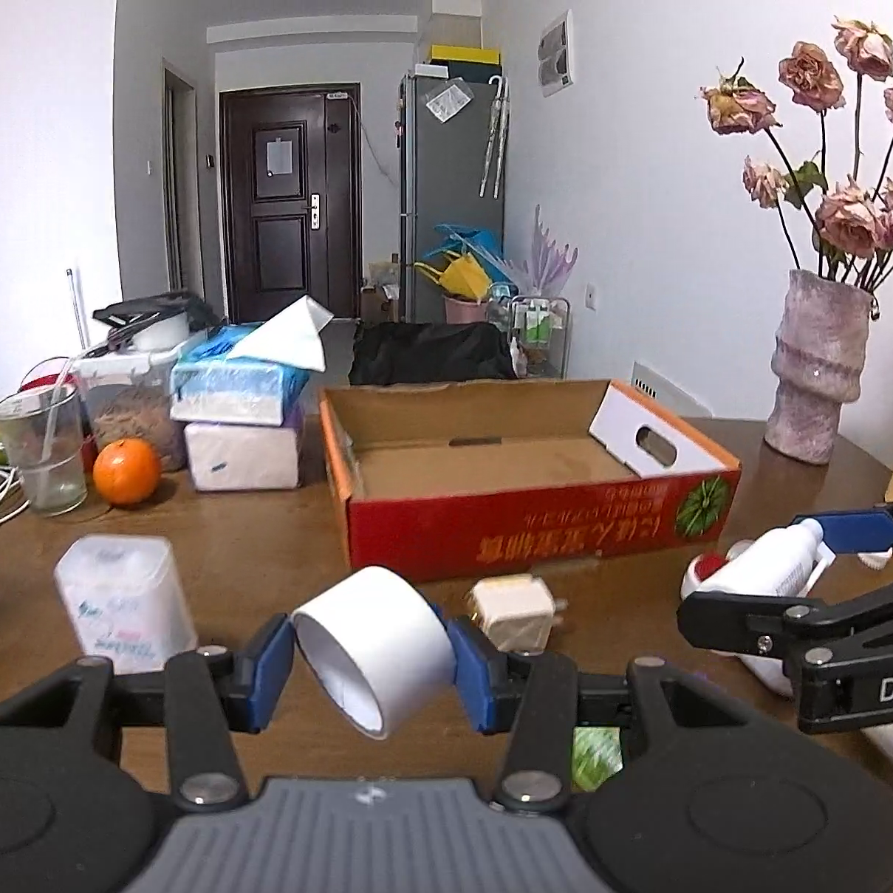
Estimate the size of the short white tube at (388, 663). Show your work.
Physical size: about 3.8 cm
Edges: (334, 585), (420, 708)
Apparent size = sqrt((420 - 334)^2 + (708 - 585)^2) = 150 px
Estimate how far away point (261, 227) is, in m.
4.244
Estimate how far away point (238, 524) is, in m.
0.443
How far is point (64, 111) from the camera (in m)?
1.880
